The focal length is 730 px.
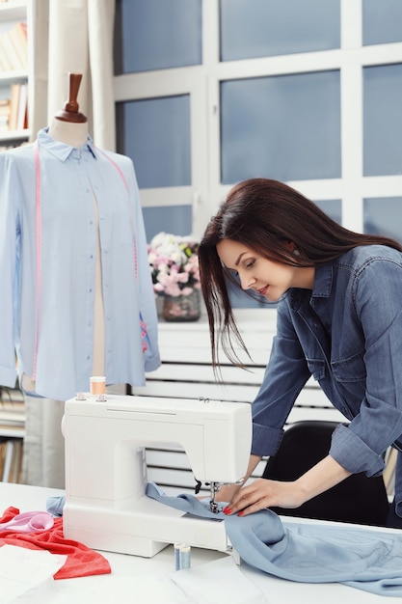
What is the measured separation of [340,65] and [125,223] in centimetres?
147

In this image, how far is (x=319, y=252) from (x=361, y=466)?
44 centimetres

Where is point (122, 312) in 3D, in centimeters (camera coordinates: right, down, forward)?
(-28, 4, 256)

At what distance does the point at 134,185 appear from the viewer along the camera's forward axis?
2.72m

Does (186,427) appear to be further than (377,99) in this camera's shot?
No

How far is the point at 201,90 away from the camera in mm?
3646

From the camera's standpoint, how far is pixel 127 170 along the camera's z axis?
105 inches

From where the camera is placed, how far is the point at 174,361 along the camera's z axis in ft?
10.6

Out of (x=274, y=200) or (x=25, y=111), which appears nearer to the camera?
(x=274, y=200)

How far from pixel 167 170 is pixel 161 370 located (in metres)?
1.12

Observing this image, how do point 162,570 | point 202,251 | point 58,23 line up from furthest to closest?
point 58,23 → point 202,251 → point 162,570

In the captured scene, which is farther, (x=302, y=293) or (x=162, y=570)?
(x=302, y=293)

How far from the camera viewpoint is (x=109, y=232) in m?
2.52

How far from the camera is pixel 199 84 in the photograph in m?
3.65

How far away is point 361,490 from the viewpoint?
6.53ft

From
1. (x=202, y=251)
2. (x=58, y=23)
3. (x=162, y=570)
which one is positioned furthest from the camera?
(x=58, y=23)

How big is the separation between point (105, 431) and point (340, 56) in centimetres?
251

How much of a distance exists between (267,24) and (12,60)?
4.06 feet

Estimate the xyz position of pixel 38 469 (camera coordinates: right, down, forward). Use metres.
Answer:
(-0.75, 0.77, 3.33)

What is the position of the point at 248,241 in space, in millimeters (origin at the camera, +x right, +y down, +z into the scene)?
(98, -125, 1502)

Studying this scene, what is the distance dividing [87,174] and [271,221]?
3.88 feet

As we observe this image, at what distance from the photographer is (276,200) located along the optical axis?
148 centimetres

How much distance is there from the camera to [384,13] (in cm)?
334
